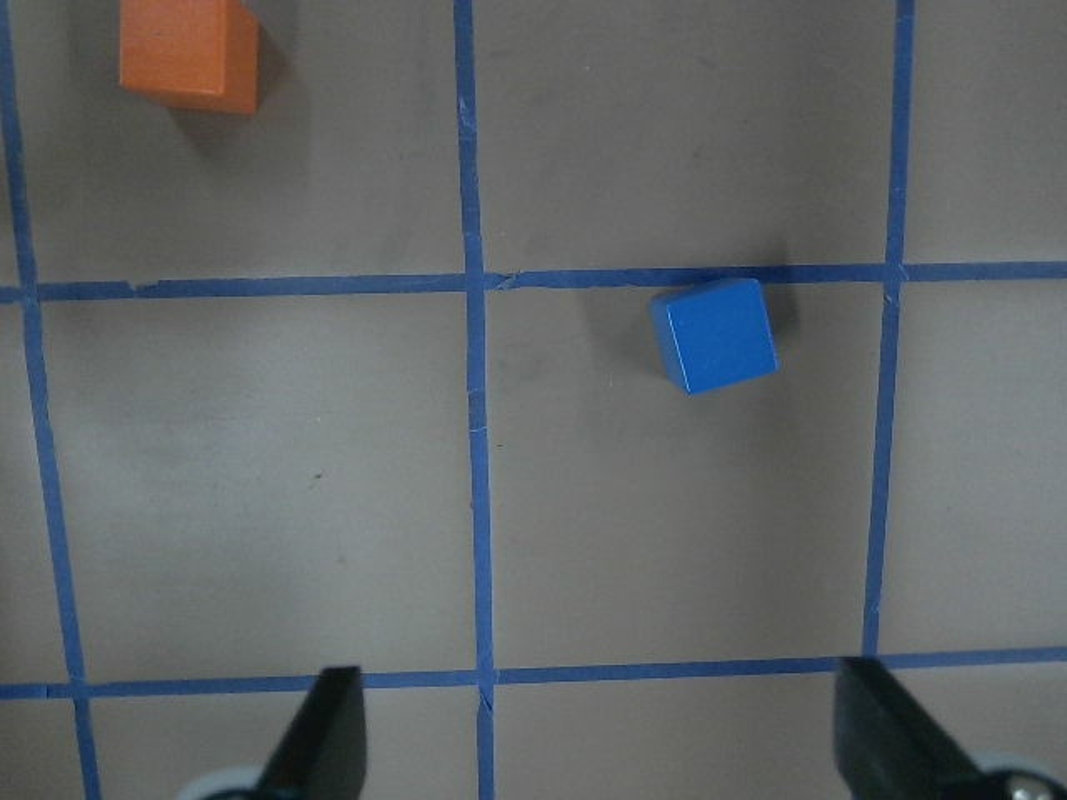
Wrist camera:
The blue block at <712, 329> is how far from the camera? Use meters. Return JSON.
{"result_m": 0.393}
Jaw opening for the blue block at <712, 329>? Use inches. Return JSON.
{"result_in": 2.3}
